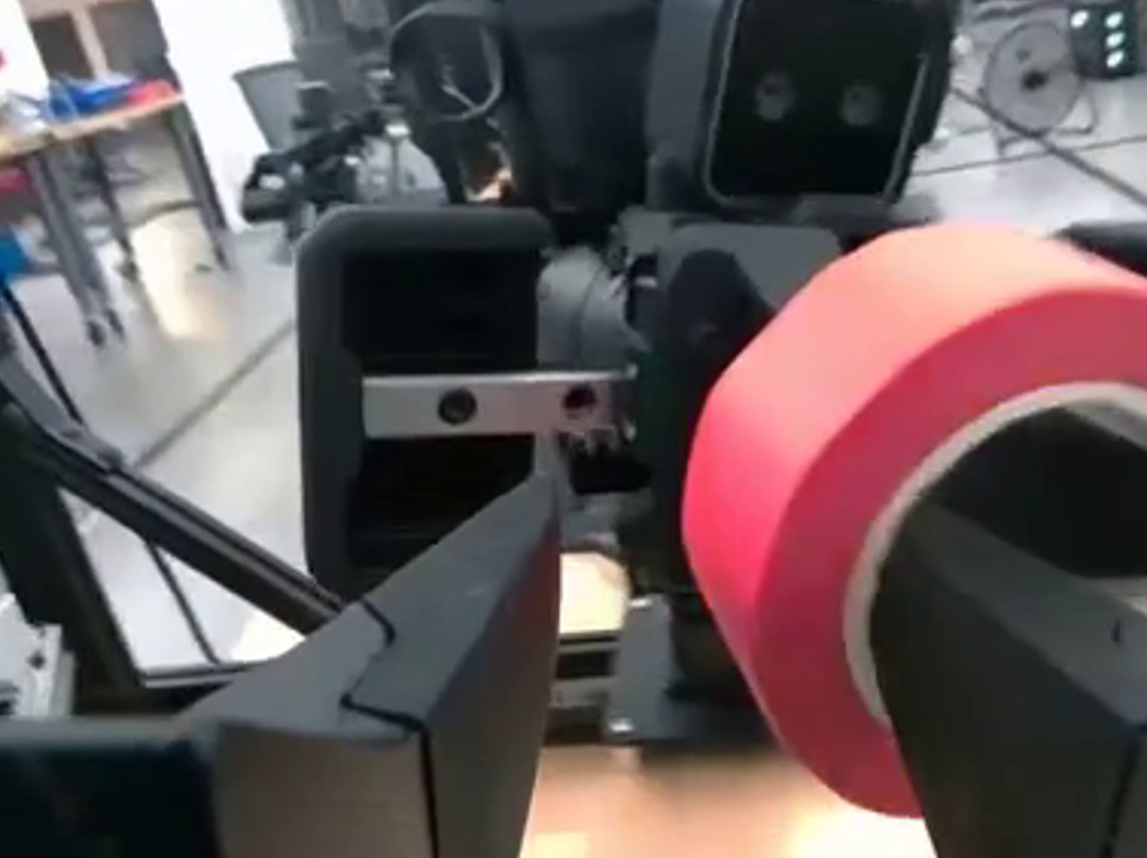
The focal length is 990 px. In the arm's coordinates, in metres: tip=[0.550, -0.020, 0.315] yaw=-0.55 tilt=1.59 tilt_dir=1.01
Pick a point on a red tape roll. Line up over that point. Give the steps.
Red tape roll: pixel (969, 327)
Where the gripper would land: (724, 528)
Offset right in the image ≈ 0.026 m
Offset up in the image ≈ -0.008 m, ignoring height (the point only appears above the landing spot because of the viewpoint)
Image right, in the arm's axes = (cos(yaw), sin(yaw)) = (cos(-0.55), sin(-0.55)) = (0.853, -0.523)
Image up, in the arm's axes = (-sin(yaw), cos(yaw)) = (0.523, 0.853)
Move = offset right × image right + offset up × image up = 0.026 × (0.853, -0.523) + (-0.008) × (0.523, 0.853) = (0.018, -0.020) m
Goal = tip + move = (0.550, -0.020) + (0.018, -0.020) = (0.568, -0.040) m
Distance to move = √(0.018² + (-0.020)²) = 0.027 m
Lined up to begin with (within 0.02 m)? 0.027 ≥ 0.02, so no
